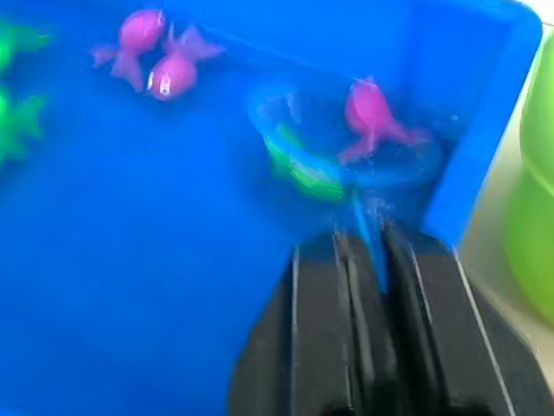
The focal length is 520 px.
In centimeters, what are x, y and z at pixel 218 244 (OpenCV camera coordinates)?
(-2.1, 1.4, 19.2)

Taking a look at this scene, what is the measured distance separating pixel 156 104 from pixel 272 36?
0.057m

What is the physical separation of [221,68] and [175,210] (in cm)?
6.9

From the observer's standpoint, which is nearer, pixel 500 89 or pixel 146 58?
pixel 500 89

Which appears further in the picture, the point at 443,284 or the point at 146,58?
the point at 146,58

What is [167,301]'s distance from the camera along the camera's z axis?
0.183 m

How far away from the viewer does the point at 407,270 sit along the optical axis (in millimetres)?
68

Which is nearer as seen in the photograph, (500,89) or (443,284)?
(443,284)

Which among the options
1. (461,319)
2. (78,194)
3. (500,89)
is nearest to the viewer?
(461,319)

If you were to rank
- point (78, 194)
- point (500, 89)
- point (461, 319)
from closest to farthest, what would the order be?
point (461, 319), point (500, 89), point (78, 194)

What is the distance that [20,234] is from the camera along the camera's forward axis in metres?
0.201

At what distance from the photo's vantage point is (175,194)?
204 millimetres

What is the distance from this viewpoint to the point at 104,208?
20.4 centimetres

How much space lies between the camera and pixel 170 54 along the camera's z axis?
22.9 centimetres

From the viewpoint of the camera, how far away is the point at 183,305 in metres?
0.182

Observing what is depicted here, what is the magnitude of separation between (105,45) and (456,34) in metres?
0.154

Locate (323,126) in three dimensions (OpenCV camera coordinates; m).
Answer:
(0.019, -0.032, 0.205)

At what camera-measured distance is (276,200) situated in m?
0.196

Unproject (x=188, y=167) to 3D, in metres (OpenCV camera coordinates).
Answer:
(-0.035, -0.016, 0.209)

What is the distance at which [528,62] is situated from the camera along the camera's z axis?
0.154 metres

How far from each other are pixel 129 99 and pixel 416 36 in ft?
0.401

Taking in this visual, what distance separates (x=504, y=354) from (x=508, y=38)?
13.6 centimetres

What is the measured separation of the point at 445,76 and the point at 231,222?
9.8 centimetres
